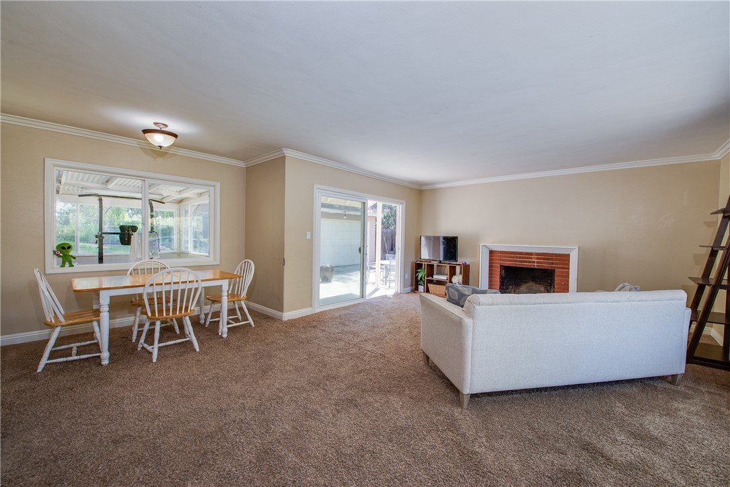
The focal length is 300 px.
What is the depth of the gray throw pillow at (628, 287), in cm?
284.5
